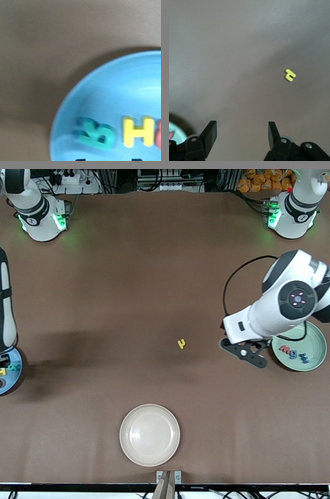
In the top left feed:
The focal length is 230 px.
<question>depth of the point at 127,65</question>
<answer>It's about 200 millimeters away.</answer>
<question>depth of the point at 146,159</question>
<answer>It's about 235 millimeters away.</answer>
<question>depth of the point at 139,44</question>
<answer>It's about 208 millimeters away.</answer>
